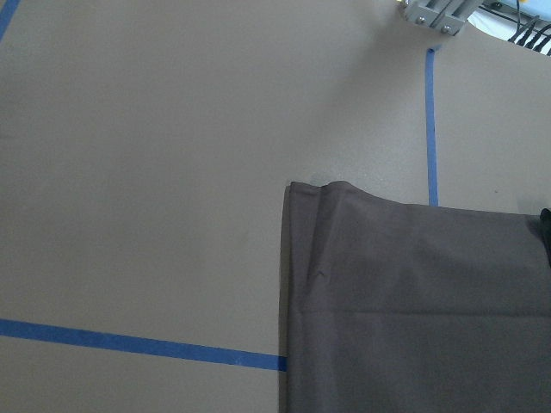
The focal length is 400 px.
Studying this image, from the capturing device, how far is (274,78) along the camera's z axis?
1.243ft

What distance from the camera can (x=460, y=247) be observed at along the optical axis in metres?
0.367

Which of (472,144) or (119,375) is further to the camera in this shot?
(472,144)

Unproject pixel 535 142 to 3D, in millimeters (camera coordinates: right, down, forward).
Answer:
(288, -74, 443)

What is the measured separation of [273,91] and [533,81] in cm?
33.0

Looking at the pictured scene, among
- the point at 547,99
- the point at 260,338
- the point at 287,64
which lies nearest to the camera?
the point at 260,338

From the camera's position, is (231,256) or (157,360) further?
(231,256)

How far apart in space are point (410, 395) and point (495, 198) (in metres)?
0.214

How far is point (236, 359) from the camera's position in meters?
0.284

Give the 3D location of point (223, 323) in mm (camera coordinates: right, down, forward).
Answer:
(-38, 84, 290)

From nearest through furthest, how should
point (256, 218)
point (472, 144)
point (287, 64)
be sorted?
point (256, 218) < point (287, 64) < point (472, 144)

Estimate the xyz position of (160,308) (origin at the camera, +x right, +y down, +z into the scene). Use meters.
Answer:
(-0.082, 0.071, 0.283)

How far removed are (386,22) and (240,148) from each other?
0.239 meters

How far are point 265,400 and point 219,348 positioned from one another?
1.92 inches

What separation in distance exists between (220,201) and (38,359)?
0.163 metres

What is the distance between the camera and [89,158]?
0.307 metres

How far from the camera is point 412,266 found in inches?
13.68

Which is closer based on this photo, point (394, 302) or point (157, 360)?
point (157, 360)

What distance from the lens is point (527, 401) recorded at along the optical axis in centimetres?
33.1

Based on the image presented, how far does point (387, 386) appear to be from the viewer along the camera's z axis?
1.001 feet

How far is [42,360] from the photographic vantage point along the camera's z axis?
25.5 centimetres

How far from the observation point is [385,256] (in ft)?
1.126

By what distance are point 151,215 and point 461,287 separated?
27.0cm
